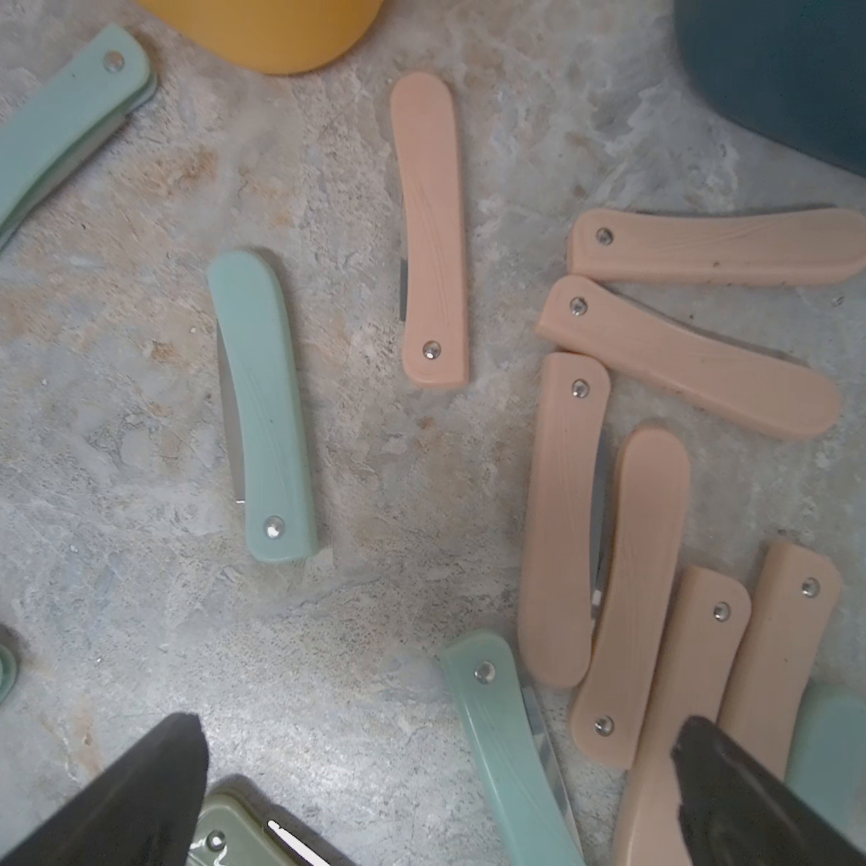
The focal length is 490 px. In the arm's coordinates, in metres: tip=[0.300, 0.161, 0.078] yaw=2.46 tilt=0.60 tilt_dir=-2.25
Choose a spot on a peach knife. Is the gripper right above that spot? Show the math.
Peach knife: at (803, 247)
Going straight down, the gripper lands at: (438, 652)
Offset right in the picture ≈ 0.121 m
Offset up in the picture ≈ 0.122 m
Picture right, in the arm's axes = (cos(yaw), sin(yaw)) = (cos(2.46), sin(2.46)) = (-0.777, 0.630)
Picture up, in the arm's axes = (-sin(yaw), cos(yaw)) = (-0.630, -0.777)
Move = offset right · picture right + offset up · picture up = 0.121 · (-0.777, 0.630) + 0.122 · (-0.630, -0.777) = (-0.171, -0.019) m
Goal = tip + move = (0.300, 0.161) + (-0.171, -0.019) = (0.129, 0.142) m
Length of the move = √((-0.171)² + (-0.019)²) = 0.172 m
Lined up (within 0.02 m)? 0.172 ≥ 0.02, so no
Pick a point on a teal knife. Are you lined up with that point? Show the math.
Teal knife: at (86, 100)
Going straight down, the gripper lands at: (438, 652)
Offset right in the picture ≈ -0.124 m
Offset up in the picture ≈ 0.175 m
Picture right, in the arm's axes = (cos(yaw), sin(yaw)) = (cos(2.46), sin(2.46)) = (-0.777, 0.630)
Picture up, in the arm's axes = (-sin(yaw), cos(yaw)) = (-0.630, -0.777)
Move = offset right · picture right + offset up · picture up = -0.124 · (-0.777, 0.630) + 0.175 · (-0.630, -0.777) = (-0.014, -0.214) m
Goal = tip + move = (0.300, 0.161) + (-0.014, -0.214) = (0.286, -0.053) m
Length of the move = √((-0.014)² + (-0.214)²) = 0.214 m
Lined up (within 0.02 m)? 0.214 ≥ 0.02, so no
